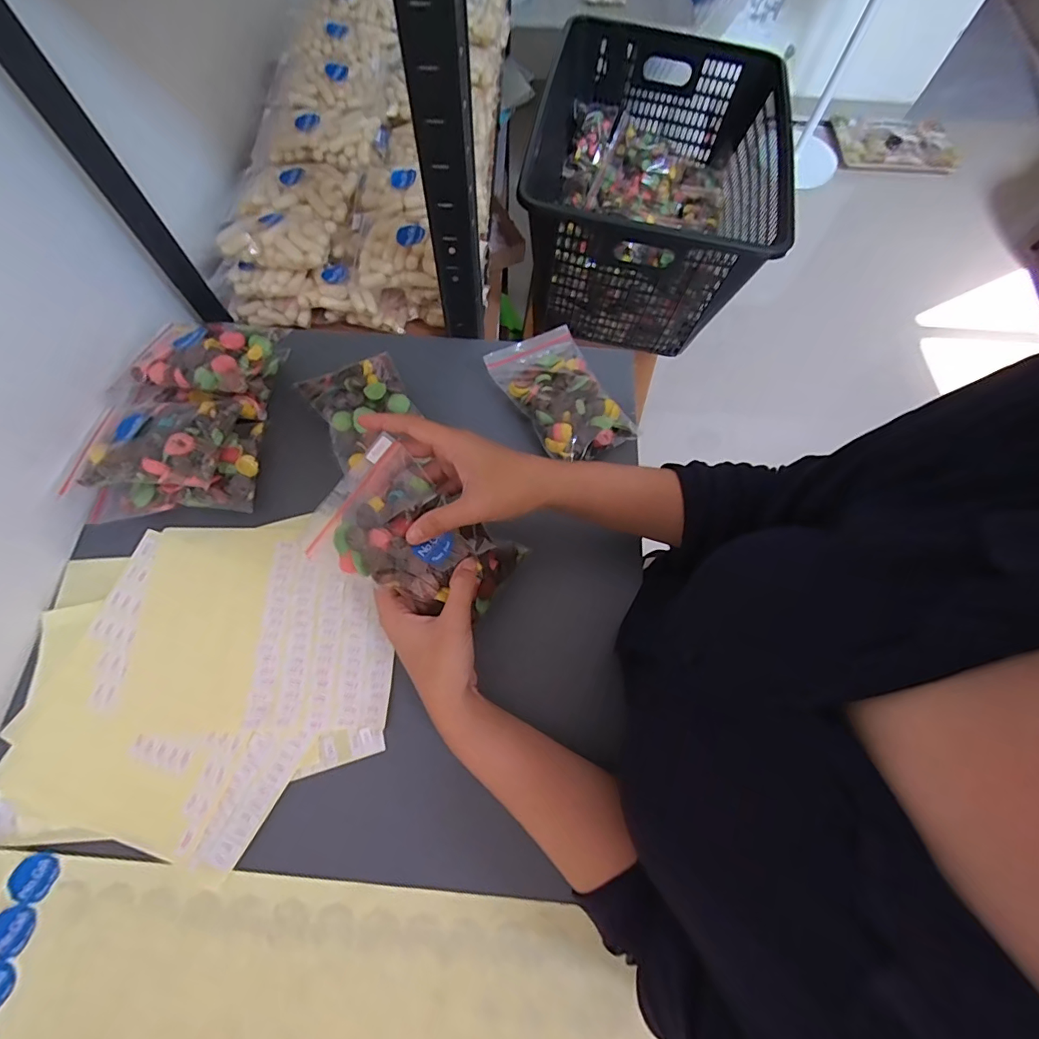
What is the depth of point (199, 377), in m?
0.41
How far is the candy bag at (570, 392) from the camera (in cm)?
45.7
